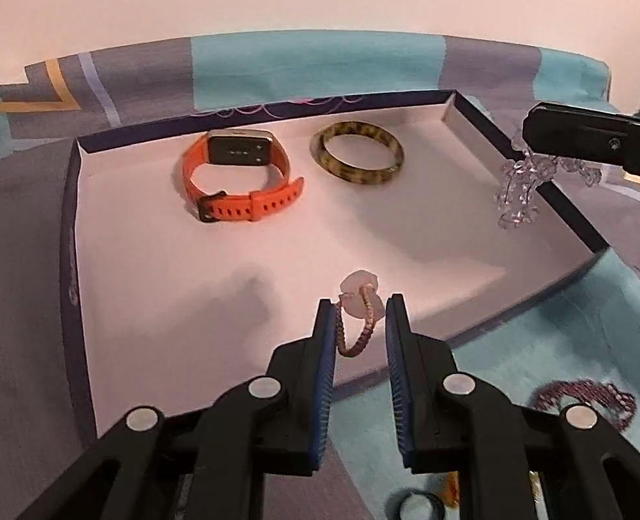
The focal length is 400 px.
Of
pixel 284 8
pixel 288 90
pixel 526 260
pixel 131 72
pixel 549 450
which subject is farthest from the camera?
pixel 288 90

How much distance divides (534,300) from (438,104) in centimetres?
19.4

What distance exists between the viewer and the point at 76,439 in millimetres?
139

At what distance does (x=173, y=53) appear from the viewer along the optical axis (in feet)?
0.890

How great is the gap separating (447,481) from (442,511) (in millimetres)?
14

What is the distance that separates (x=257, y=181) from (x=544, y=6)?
1.403 ft

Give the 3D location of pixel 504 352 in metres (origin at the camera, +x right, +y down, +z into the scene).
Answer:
(0.097, 0.052, 0.196)

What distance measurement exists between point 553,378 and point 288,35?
32.3 cm

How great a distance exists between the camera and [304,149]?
0.889 feet

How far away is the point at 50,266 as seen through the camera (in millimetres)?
186

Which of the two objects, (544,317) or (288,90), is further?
(288,90)

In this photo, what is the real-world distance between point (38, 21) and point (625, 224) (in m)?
0.513

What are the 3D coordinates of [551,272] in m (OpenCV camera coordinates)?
(0.151, 0.012, 0.233)

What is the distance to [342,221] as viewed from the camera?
237 millimetres

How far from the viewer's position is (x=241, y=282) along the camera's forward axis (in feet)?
0.662

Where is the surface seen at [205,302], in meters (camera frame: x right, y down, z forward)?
(-0.056, 0.022, 0.192)

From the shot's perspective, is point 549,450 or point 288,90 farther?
point 288,90

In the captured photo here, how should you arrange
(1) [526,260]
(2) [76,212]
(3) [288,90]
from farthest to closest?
(3) [288,90] > (1) [526,260] > (2) [76,212]

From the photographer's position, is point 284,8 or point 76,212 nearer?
point 76,212

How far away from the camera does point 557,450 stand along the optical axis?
6.3 centimetres

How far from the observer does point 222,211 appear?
216 millimetres

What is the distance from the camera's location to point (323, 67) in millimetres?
326

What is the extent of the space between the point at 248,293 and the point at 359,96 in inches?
6.60
